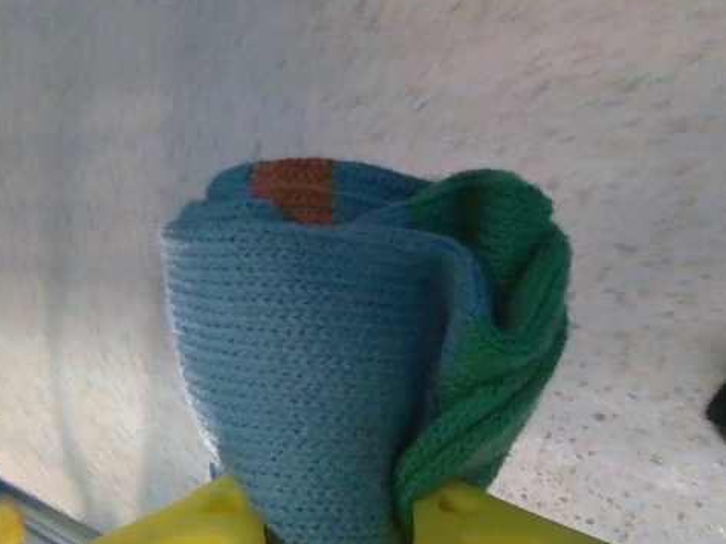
**What's the depth of pixel (x=714, y=272) in this frame in centimetres? Tell me briefly.**
Roughly 20.3 cm.

**Determine whether pixel (x=719, y=161) is positioned farther from the camera than pixel (x=572, y=540). True or false?**
True.

**Camera distance of pixel (x=320, y=291) in centimetres? Answer in a sentence.**
Pixel (x=320, y=291) sits about 7.5 cm away.

**Which is nearest the camera out of pixel (x=511, y=144) and pixel (x=268, y=188)? Answer in a sentence.**
I'd say pixel (x=268, y=188).

**For this image, determine the depth of pixel (x=257, y=191). In centimetres, please. Tell me briefly.**
About 8.6 cm.

**What is the Euclidean distance between pixel (x=572, y=540) and pixel (x=714, y=272) in centimetres? Tell me briefly.**
16.4 cm or so.

